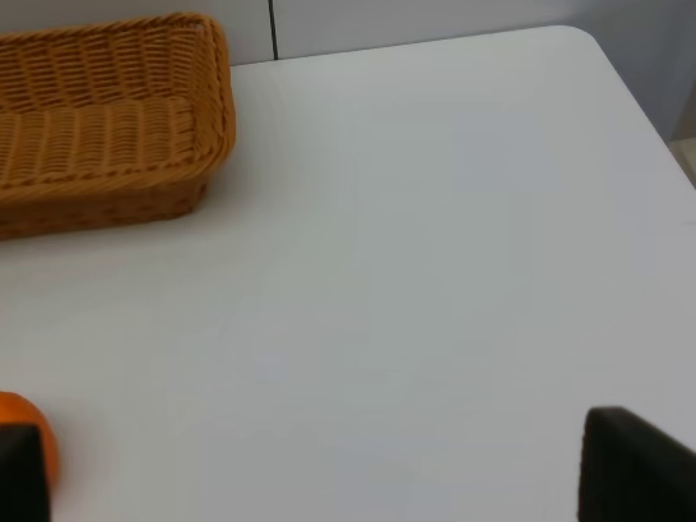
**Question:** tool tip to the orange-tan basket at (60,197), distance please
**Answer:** 15.7 inches

